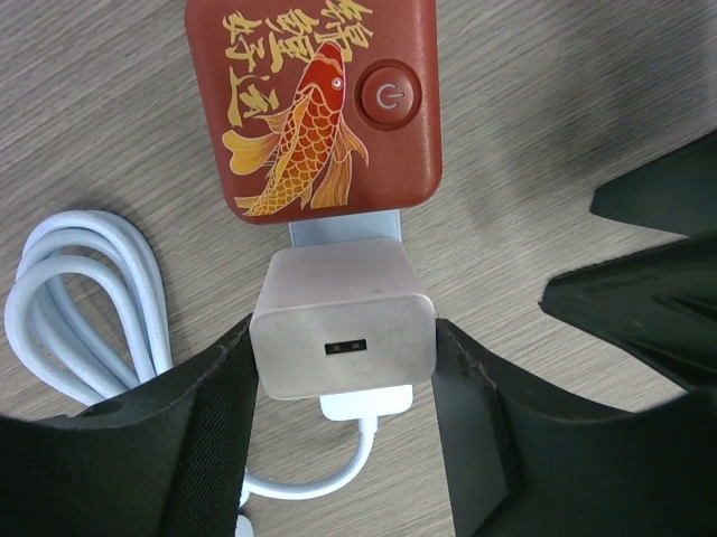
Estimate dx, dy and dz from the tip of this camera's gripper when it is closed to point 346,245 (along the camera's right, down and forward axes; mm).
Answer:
(-2, -28, 21)

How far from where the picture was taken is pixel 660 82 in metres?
0.19

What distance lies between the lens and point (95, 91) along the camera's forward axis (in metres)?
0.17

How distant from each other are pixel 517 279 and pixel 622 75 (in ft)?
0.33

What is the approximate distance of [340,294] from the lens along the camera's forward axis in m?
0.13

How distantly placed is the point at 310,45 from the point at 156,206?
0.13m

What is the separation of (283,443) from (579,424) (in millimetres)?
220

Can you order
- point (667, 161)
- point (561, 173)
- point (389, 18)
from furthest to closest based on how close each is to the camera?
point (561, 173)
point (667, 161)
point (389, 18)

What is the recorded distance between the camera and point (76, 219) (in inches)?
6.97

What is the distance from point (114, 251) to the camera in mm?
187

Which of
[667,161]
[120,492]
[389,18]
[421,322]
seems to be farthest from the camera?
[667,161]

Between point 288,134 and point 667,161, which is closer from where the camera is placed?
point 288,134

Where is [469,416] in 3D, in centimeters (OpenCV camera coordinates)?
(2.5, 3.3, 9.9)

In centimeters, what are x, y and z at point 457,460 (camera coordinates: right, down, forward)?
(2.5, 4.8, 11.0)

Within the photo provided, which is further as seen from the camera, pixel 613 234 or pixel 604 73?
pixel 613 234

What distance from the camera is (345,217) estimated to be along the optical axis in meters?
0.17

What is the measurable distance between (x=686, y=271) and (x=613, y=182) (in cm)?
8.0

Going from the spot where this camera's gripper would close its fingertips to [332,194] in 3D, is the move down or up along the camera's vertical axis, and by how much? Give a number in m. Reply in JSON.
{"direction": "up", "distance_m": 0.037}

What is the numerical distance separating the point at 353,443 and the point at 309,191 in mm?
184

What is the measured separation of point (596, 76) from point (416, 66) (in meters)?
0.13

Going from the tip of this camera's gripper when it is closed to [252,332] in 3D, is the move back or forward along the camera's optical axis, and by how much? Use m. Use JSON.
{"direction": "back", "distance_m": 0.023}

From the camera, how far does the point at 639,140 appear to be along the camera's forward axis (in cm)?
19.5

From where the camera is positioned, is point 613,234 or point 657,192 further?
point 613,234

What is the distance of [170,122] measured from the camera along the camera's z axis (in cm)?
18.1

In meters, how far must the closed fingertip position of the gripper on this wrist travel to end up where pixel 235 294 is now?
0.08

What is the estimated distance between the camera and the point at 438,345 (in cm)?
13.2

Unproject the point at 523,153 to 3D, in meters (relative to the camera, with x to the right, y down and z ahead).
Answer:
(0.073, -0.052, 0.195)
